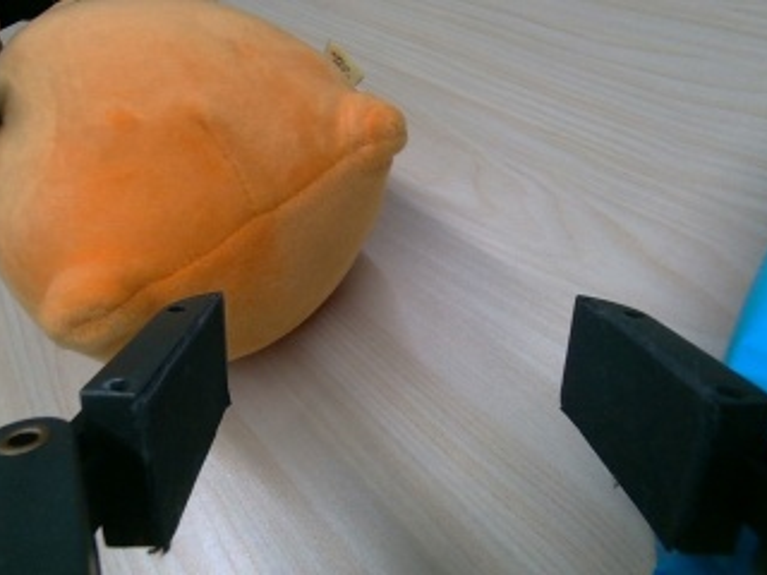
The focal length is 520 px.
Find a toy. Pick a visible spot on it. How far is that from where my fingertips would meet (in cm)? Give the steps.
Where the fingertips would meet: pixel (385, 317), depth ≈ 11.2 cm
Toy: pixel (171, 180), depth ≈ 13.0 cm
Forward = object depth - fingertip depth = 13.0 - 11.2 = 1.8 cm
Right of the fingertips ≈ -5.2 cm
Down from the fingertips ≈ -3.3 cm
Total distance = √(forward² + right² + down²) = √(1.8² + (-5.2)² + (-3.3)²) = 6.4 cm
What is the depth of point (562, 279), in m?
0.187
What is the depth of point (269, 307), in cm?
15.2
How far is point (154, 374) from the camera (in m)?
0.068
